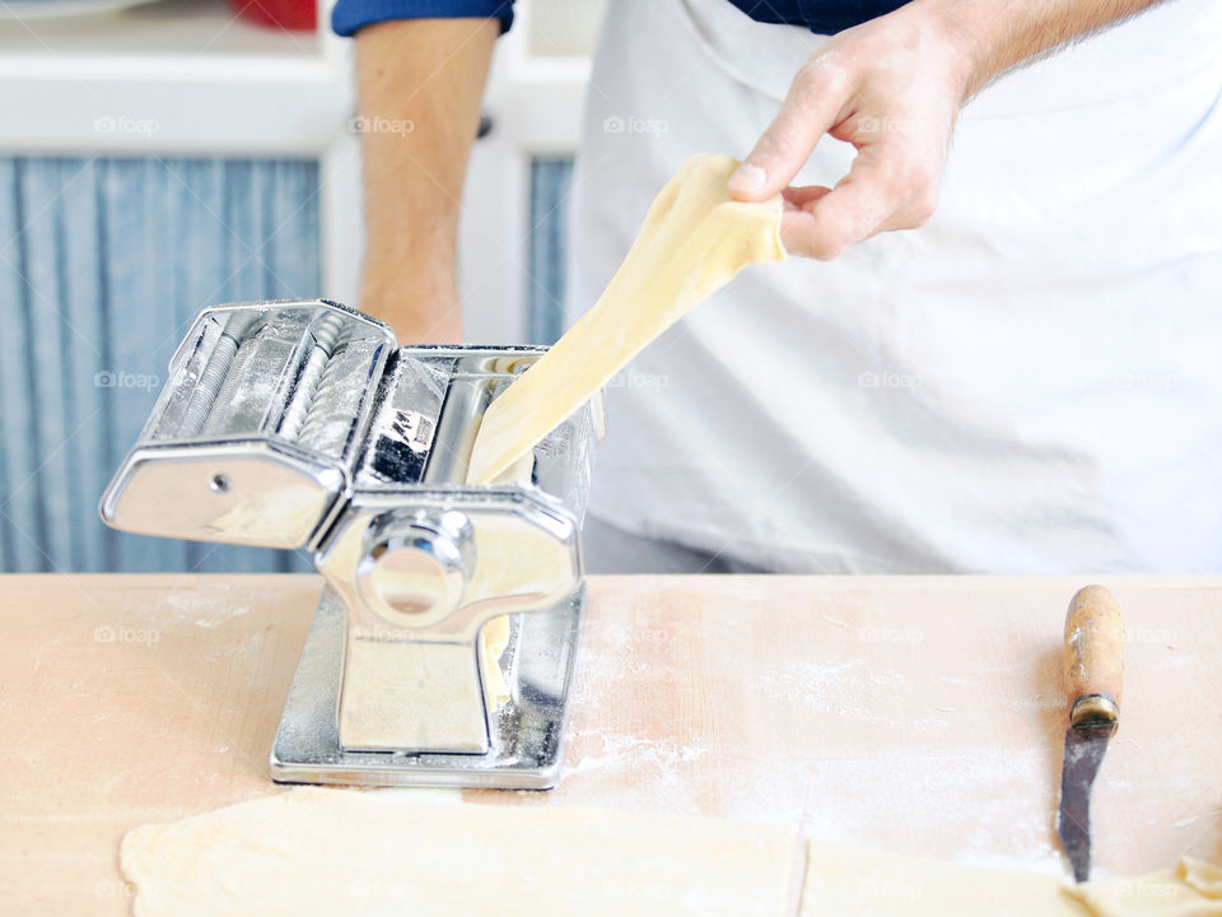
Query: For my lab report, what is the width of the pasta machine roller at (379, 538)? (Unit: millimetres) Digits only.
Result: 192
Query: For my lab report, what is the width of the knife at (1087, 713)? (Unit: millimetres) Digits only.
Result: 20
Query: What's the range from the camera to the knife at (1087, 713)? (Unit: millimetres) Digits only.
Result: 776
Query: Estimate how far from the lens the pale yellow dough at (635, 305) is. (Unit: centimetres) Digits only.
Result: 73.6
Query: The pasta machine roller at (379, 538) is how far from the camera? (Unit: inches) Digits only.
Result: 27.5
